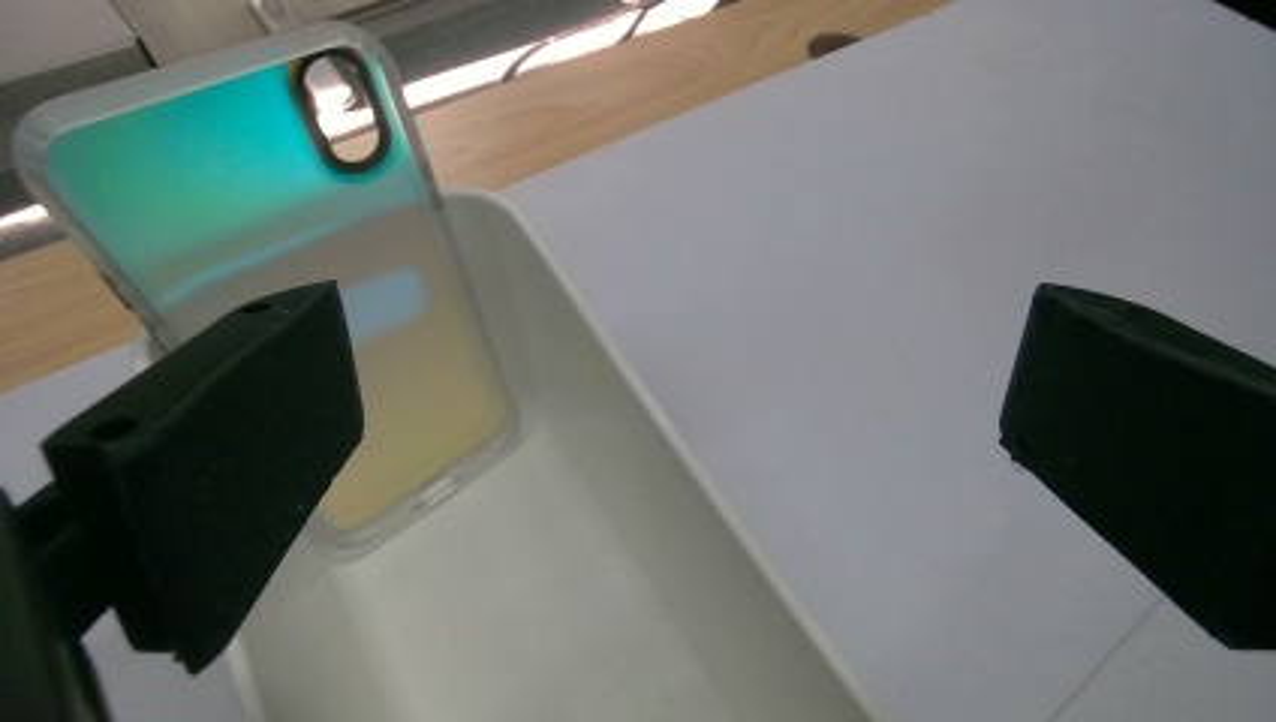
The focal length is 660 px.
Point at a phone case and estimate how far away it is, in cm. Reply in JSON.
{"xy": [185, 166], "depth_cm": 13.6}
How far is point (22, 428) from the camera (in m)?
0.237
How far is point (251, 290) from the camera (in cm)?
16.2
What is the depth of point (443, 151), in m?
0.361
